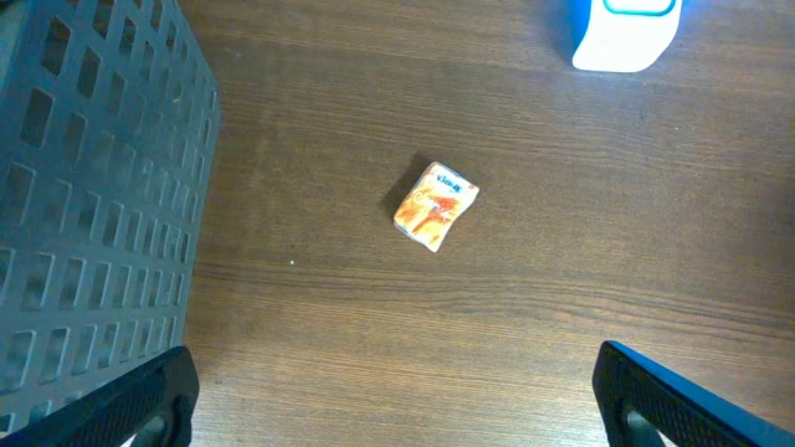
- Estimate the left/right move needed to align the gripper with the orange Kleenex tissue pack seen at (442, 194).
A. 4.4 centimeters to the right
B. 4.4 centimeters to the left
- A.
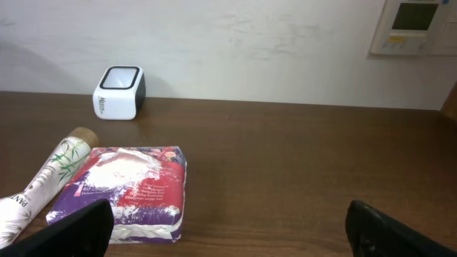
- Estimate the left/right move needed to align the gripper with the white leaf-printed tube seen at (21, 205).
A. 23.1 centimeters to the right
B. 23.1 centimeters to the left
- B.
